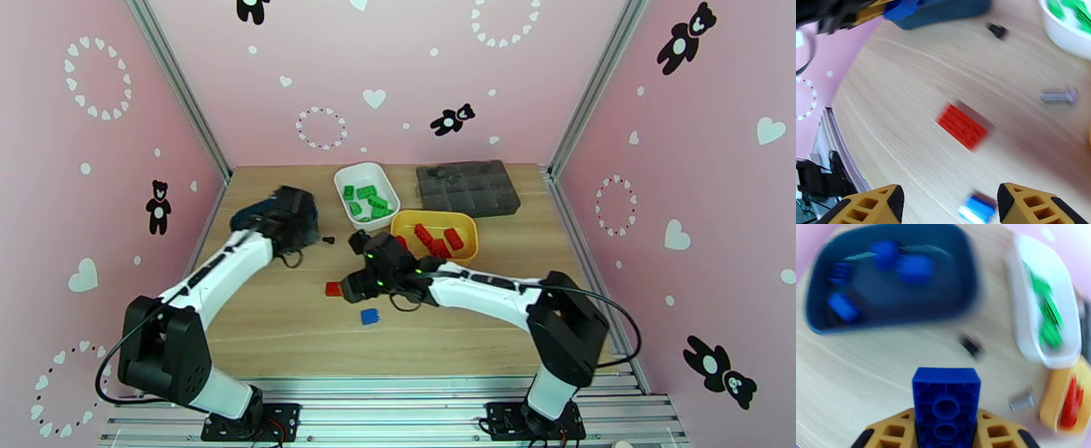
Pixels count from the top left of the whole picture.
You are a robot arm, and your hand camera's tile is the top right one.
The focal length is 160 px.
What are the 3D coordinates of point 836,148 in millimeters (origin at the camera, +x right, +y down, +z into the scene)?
(-311, 91, 337)

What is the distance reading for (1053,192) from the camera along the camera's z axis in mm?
142

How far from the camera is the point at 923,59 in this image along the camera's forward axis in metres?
0.266

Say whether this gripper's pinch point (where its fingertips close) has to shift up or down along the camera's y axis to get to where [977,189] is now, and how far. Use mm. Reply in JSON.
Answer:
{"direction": "down", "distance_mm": 47}

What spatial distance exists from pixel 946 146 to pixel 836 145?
13.40 inches

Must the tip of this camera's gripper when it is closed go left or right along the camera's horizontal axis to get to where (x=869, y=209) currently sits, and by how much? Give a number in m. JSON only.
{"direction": "left", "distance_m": 0.040}

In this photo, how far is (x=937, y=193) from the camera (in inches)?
7.99

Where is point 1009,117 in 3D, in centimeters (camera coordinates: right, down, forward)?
(7.8, 0.2, 18.9)

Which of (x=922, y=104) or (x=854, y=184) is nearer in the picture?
(x=922, y=104)

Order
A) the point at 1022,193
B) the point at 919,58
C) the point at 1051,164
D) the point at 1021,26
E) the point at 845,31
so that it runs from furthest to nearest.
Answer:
the point at 845,31
the point at 919,58
the point at 1021,26
the point at 1051,164
the point at 1022,193

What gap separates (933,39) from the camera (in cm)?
26.9

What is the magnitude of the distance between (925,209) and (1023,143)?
0.565 feet

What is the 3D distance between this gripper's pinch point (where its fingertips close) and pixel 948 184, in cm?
12.0

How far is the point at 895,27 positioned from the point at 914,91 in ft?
0.727

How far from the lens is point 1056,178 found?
0.146 metres

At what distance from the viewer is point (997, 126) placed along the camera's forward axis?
0.193 metres

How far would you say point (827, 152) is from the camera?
1.177 ft

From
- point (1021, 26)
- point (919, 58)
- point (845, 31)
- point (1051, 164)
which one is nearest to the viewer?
point (1051, 164)

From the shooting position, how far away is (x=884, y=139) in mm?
263

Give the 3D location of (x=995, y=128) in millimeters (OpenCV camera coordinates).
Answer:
(61, 16, 193)

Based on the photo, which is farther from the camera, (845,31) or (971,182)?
(845,31)

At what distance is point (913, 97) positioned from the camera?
0.840ft

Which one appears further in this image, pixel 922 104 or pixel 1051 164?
pixel 922 104

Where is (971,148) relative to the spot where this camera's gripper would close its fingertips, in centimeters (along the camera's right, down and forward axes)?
(2.5, -1.0, 9.2)

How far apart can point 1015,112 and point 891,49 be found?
0.950 feet

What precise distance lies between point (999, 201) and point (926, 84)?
0.208 metres

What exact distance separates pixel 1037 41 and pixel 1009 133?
6.06 inches
